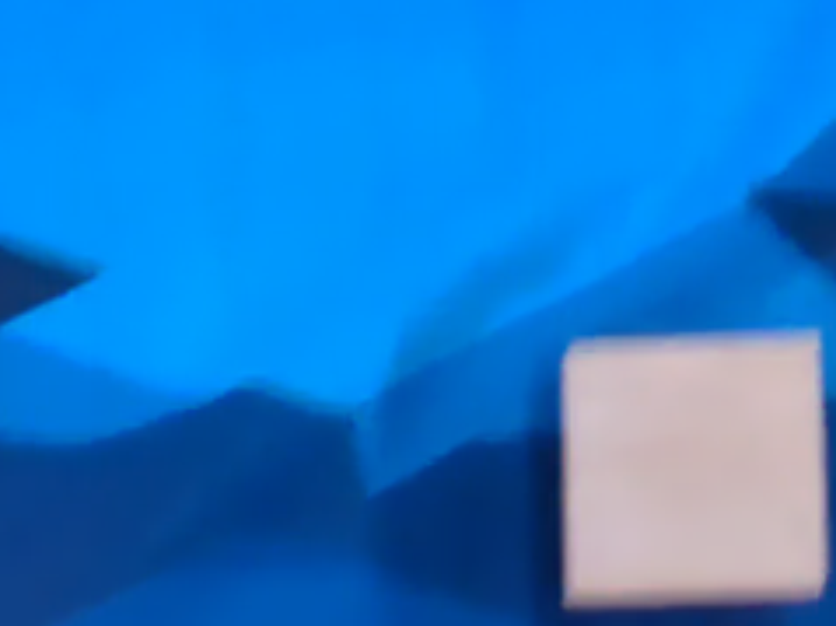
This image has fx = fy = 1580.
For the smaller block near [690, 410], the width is 6.1 cm.
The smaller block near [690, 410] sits 37.5 cm from the camera.
